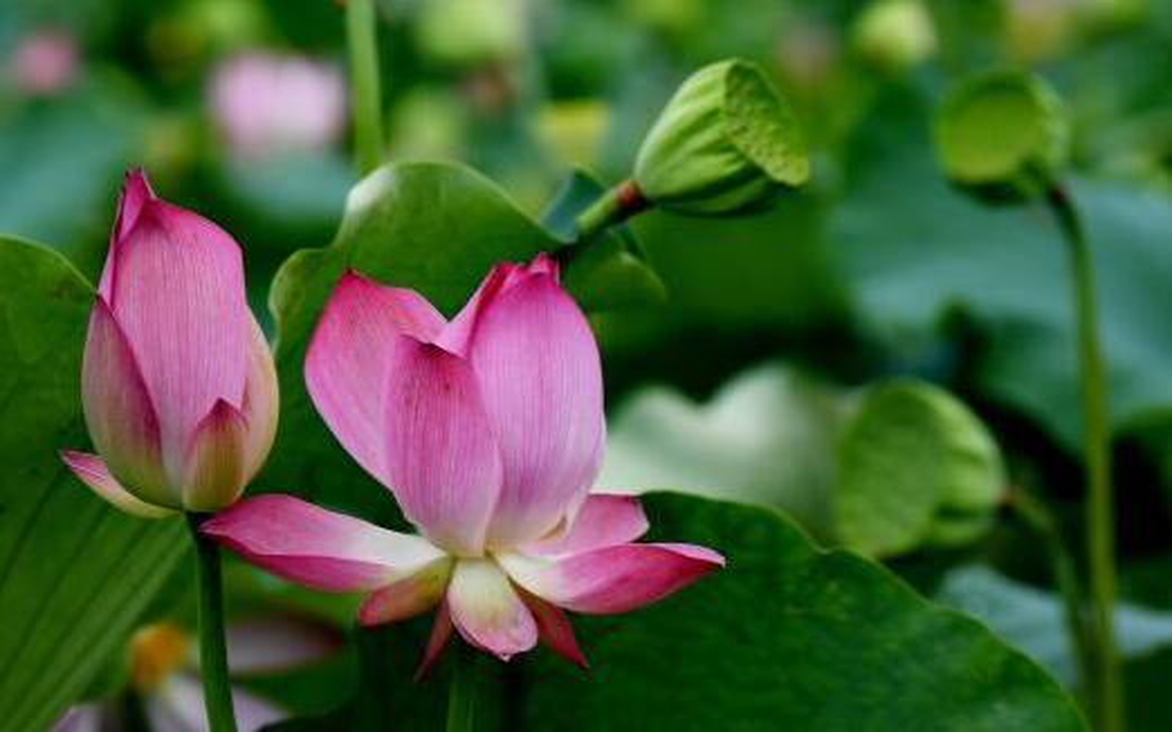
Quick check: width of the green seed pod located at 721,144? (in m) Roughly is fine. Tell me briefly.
That'd be about 0.06 metres.
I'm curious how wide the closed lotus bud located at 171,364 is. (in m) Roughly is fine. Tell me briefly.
I'd estimate 0.06 metres.
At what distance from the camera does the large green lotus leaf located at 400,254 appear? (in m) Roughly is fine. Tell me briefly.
Maybe 1.31 metres.
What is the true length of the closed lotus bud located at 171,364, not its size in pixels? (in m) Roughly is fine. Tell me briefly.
0.11 metres.
